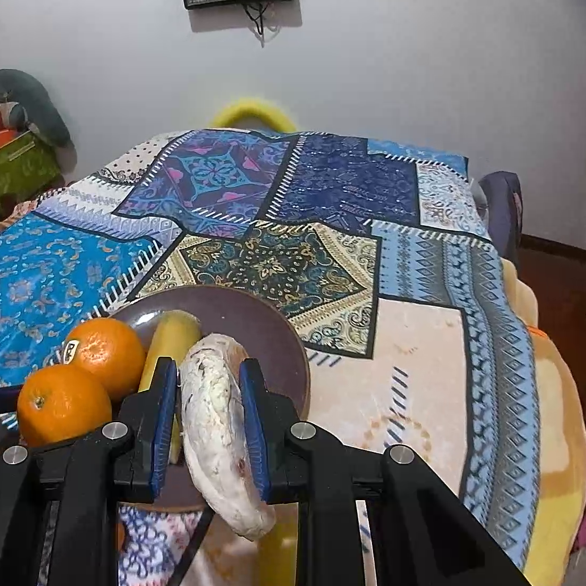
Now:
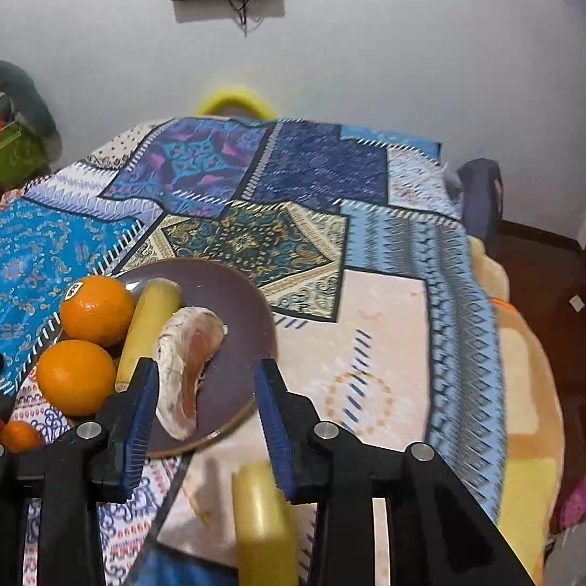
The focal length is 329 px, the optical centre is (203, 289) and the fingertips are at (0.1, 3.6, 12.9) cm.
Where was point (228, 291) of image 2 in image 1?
[254, 323]
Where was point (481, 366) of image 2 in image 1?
[518, 402]
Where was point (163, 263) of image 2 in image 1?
[182, 290]
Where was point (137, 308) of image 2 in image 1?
[151, 347]
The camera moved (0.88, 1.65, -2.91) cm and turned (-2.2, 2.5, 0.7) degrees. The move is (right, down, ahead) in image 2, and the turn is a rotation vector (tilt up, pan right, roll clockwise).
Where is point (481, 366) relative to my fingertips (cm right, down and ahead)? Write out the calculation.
In image 1: (518, 402)
Lens distortion: too large to triangulate
Estimated depth ≈ 20.9 cm
Right of the camera ≈ 24.9 cm
Down from the camera ≈ 6.9 cm
From the fingertips = (right, down, depth) - fingertips = (24.9, 6.9, 20.9) - (0.1, 3.6, 12.9) = (24.8, 3.3, 8.0) cm
Between the fingers? no
